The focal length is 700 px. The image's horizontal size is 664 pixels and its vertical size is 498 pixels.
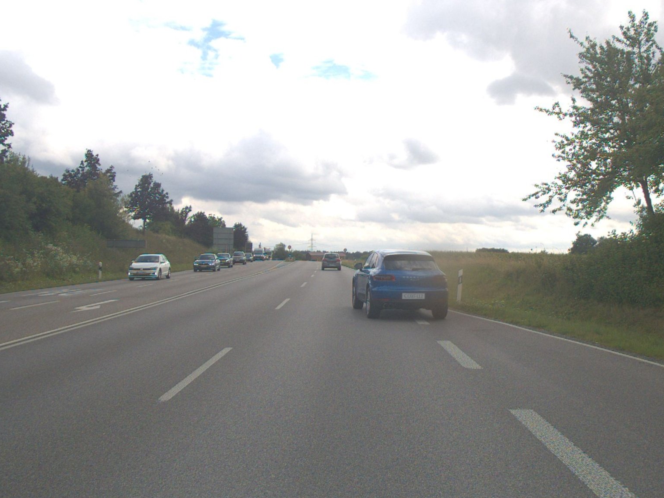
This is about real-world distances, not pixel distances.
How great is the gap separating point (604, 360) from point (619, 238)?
38.9 feet

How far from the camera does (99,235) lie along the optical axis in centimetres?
5883

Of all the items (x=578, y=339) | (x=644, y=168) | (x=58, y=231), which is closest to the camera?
(x=578, y=339)

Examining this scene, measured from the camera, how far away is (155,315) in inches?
683

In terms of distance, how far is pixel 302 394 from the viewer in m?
7.56

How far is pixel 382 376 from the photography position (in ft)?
28.8

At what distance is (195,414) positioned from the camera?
666cm

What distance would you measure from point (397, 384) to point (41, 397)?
388 centimetres

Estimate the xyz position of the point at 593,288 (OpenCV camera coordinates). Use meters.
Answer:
(7.50, 1.08, 19.78)

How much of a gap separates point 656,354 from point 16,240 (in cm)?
3803

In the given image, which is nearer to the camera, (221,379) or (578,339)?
(221,379)

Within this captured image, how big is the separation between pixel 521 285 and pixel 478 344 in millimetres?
13322

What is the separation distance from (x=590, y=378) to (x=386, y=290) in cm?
721

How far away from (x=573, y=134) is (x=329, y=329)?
12.0m

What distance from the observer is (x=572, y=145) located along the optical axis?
873 inches

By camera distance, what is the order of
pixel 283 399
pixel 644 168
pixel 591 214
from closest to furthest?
pixel 283 399 → pixel 644 168 → pixel 591 214

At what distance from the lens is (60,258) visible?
41587 millimetres

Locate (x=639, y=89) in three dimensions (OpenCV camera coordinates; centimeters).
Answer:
(824, -409, 1838)

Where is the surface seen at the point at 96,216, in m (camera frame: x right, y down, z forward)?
(-19.75, -2.63, 59.86)

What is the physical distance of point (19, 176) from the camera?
44292 mm

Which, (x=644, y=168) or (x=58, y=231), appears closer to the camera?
(x=644, y=168)

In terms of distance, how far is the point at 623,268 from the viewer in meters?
18.9

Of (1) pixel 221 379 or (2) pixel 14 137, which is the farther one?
(2) pixel 14 137
